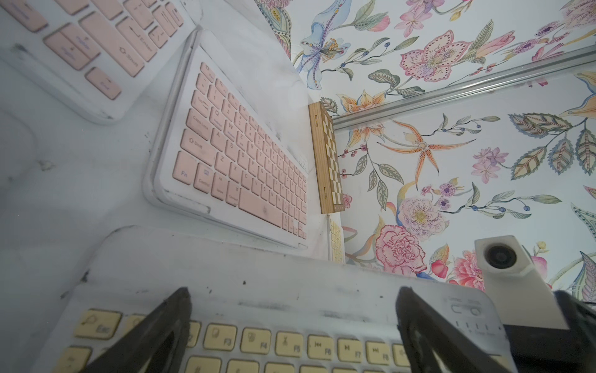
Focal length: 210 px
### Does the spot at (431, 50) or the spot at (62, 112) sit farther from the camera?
The spot at (431, 50).

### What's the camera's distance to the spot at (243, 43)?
0.256m.

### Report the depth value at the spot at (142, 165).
0.124m.

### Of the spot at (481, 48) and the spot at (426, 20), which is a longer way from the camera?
The spot at (481, 48).

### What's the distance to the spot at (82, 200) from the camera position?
0.097m.

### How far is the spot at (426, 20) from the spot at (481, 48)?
0.192m.

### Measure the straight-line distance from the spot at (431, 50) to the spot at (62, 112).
0.648m.

